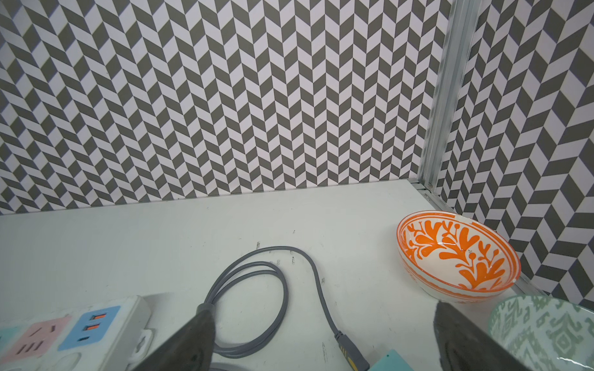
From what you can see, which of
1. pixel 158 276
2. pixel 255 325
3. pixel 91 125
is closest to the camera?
pixel 255 325

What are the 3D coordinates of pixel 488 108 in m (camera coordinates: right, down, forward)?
(0.310, -0.117, 0.341)

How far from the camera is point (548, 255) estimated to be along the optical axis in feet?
0.879

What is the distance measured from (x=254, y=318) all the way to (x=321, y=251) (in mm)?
127

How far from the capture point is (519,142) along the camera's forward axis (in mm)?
296

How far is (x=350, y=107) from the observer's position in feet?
1.416

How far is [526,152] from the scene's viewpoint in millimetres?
287

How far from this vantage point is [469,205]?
0.397m

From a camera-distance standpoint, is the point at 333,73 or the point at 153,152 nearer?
the point at 333,73

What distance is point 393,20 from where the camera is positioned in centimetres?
37.1

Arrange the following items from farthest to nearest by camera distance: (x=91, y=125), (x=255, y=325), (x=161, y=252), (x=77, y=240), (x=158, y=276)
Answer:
1. (x=91, y=125)
2. (x=77, y=240)
3. (x=161, y=252)
4. (x=158, y=276)
5. (x=255, y=325)

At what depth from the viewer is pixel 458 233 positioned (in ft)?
0.998

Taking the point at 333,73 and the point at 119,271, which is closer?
the point at 119,271

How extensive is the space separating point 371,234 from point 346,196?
0.408 ft

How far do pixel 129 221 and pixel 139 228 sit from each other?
0.038 meters

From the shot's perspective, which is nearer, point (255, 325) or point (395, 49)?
point (255, 325)

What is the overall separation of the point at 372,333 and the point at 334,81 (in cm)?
37.8

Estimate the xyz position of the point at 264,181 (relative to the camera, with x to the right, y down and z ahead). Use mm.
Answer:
(-70, -8, 492)

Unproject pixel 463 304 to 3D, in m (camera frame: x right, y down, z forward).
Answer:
(0.195, 0.130, 0.241)

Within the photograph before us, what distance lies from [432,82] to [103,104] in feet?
2.015

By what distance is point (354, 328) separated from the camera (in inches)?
8.79

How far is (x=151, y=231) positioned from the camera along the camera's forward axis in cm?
39.0

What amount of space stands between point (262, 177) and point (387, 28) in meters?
0.349
